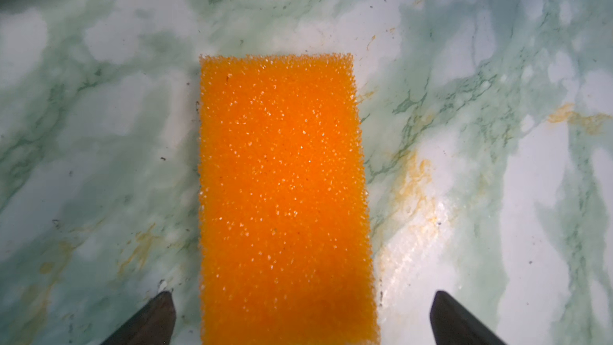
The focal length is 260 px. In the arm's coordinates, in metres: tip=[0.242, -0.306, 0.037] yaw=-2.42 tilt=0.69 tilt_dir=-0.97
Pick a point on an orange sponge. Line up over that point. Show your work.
Orange sponge: at (282, 208)
Going straight down, the gripper lands at: (296, 298)
Error right in the image ≈ -0.006 m
Error up in the image ≈ 0.032 m
Image right, in the arm's axes = (cos(yaw), sin(yaw)) = (cos(-2.42), sin(-2.42)) = (-0.751, -0.661)
Image up, in the arm's axes = (-sin(yaw), cos(yaw)) = (0.661, -0.751)
Move = error right * image right + error up * image up = -0.006 * (-0.751, -0.661) + 0.032 * (0.661, -0.751) = (0.026, -0.020) m
Goal = tip + move = (0.242, -0.306) + (0.026, -0.020) = (0.268, -0.326) m
Length of the move = sqrt(0.026^2 + (-0.020)^2) = 0.033 m
Lined up before moving (within 0.02 m)? 0.033 >= 0.02, so no
